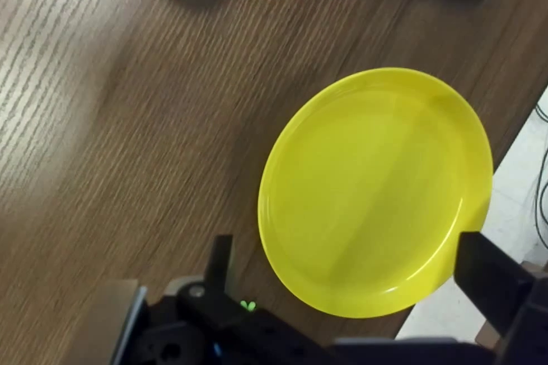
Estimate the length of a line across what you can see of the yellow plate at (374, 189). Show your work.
Real span ~ 17.8 cm
Opposite edges: (305, 301), (442, 82)
Span in the image = sqrt((442 - 305)**2 + (301 - 82)**2) = 258 px
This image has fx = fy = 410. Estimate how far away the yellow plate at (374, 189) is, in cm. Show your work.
Depth = focal length * real span / span in the image = 410 * 17.8 / 258 = 28.3 cm
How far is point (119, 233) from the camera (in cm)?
26.9
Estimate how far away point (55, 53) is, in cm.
23.3
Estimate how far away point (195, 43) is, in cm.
25.0
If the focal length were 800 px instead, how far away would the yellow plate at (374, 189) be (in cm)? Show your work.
Depth = focal length * real span / span in the image = 800 * 17.8 / 258 = 55.2 cm
